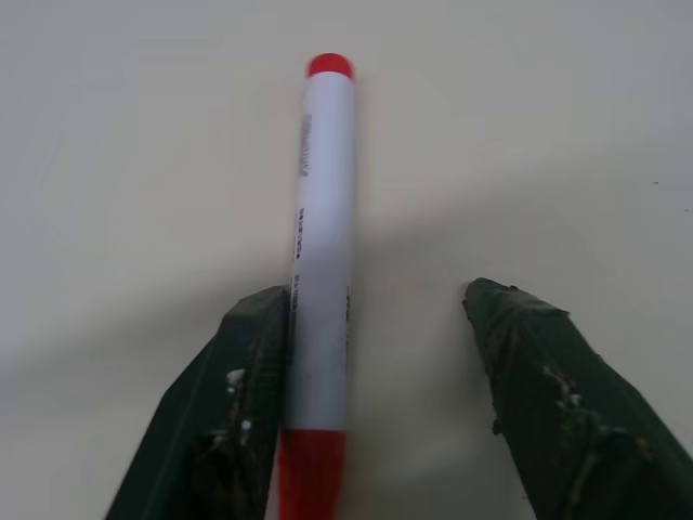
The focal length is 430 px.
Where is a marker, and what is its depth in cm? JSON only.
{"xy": [314, 433], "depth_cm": 8.9}
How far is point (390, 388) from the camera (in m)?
0.10
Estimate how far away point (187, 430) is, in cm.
6.0
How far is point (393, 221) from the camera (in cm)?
11.6
